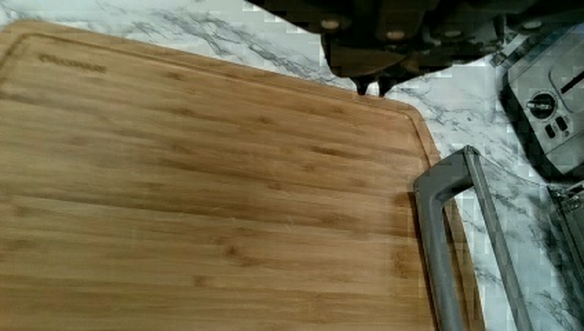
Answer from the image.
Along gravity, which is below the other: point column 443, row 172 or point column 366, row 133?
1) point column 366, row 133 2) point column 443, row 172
1)
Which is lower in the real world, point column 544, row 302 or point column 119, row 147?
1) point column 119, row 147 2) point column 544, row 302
2)
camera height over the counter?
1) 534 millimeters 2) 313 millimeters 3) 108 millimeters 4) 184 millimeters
2)
